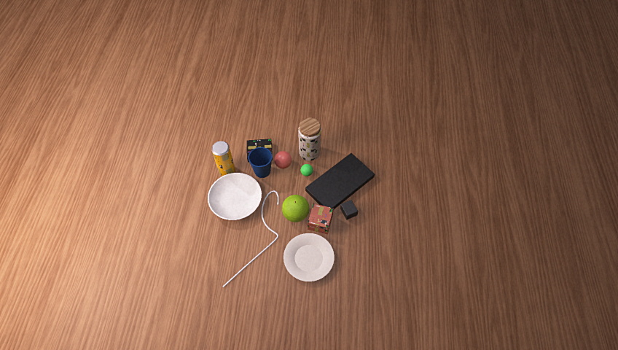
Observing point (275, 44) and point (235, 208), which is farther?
point (275, 44)

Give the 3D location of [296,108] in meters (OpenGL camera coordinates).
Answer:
(-0.043, 0.237, -1.556)

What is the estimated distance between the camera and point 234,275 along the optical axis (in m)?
1.236

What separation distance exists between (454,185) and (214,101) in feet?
2.869

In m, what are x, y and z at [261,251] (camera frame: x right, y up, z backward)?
(-0.139, -0.224, -1.273)

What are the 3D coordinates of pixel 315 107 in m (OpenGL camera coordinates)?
(0.025, 0.240, -1.558)

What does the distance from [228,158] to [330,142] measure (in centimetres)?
35.7

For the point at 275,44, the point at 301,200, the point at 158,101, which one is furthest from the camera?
the point at 275,44

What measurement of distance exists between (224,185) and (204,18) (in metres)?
0.816

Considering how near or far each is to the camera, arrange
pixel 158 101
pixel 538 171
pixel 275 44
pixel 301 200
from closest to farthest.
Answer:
pixel 301 200
pixel 538 171
pixel 158 101
pixel 275 44

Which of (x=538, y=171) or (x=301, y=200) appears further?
(x=538, y=171)

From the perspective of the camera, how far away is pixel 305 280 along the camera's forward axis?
47.93 inches

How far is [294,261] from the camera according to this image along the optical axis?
125.6 centimetres

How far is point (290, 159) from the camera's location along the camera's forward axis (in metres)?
1.395

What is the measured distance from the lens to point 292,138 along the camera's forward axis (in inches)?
58.54

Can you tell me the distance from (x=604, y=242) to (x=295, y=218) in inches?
36.12

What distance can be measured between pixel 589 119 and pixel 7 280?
1.921 m

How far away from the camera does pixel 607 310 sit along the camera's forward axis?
46.88 inches

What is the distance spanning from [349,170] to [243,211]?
14.07 inches

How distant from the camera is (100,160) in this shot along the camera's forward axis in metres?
1.442

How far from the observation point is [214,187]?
136.2 cm

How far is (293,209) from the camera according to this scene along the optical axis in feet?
4.162

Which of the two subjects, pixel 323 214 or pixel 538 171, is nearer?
pixel 323 214
